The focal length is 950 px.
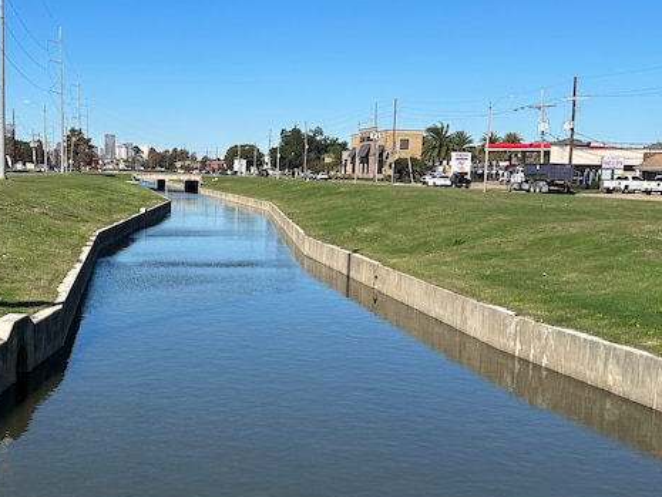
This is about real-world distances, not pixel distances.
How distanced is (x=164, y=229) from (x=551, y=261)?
39485 mm

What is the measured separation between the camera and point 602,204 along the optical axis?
4710 cm

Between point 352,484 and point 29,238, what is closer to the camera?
point 352,484

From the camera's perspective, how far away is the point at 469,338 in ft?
74.2

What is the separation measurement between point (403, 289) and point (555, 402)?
12.6 meters

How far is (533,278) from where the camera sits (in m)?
26.2

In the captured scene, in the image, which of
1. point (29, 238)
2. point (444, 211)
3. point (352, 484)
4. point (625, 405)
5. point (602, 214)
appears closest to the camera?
point (352, 484)

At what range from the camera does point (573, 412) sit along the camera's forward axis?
52.2 feet

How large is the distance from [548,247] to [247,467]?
68.7 ft

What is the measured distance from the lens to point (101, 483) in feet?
36.0

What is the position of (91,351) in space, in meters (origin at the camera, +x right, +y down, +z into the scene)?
(-5.13, 2.20, 19.80)

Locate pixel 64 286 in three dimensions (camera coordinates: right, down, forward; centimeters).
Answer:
(-644, 92, 2234)

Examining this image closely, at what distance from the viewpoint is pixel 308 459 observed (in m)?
12.2

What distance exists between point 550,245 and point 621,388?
14995 mm

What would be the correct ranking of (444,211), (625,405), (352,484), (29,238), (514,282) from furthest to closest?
(444,211), (29,238), (514,282), (625,405), (352,484)

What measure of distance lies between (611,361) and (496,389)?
200cm

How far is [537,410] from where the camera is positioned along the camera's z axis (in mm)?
15942

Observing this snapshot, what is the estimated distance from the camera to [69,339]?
68.7 ft

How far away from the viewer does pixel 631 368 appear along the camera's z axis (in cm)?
1625

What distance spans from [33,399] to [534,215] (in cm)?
2863

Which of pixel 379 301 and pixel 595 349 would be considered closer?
pixel 595 349

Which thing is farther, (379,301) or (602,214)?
(602,214)

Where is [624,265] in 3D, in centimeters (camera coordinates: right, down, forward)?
(731, 47, 2496)
